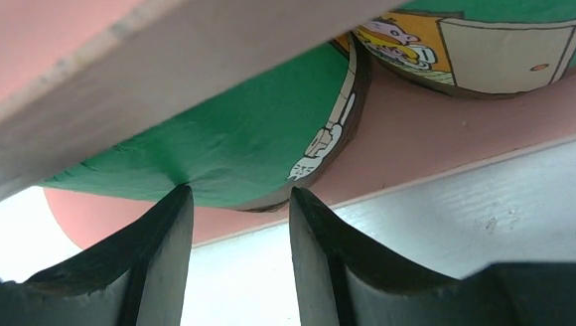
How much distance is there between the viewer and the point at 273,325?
235 millimetres

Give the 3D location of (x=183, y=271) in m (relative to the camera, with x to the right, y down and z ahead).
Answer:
(-0.030, 0.031, 0.122)

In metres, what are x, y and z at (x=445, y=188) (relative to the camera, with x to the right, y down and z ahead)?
(0.071, 0.011, 0.202)

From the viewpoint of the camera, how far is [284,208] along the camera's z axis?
216mm

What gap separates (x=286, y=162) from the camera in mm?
155

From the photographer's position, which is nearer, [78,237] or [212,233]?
[212,233]

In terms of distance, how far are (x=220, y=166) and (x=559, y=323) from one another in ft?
0.367

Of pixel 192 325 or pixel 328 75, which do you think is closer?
pixel 328 75

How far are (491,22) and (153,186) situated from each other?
0.105 metres

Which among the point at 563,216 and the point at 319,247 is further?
the point at 563,216

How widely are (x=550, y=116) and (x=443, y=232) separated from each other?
6.6 centimetres

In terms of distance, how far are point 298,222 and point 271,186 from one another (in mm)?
50

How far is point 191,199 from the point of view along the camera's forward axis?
13.4 centimetres

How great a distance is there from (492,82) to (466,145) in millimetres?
38

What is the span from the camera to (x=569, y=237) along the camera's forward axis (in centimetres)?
18.0

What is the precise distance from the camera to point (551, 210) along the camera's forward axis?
183 millimetres

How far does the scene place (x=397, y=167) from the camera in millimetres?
185

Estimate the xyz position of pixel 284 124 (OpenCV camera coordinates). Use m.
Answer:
(-0.001, -0.012, 0.138)

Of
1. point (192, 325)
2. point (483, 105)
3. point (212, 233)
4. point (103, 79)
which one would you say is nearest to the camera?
point (103, 79)

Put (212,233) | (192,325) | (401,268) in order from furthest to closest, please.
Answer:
(192,325), (212,233), (401,268)

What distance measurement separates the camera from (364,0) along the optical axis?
0.033 m

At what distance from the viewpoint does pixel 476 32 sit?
0.345ft

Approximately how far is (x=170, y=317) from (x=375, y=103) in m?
0.127
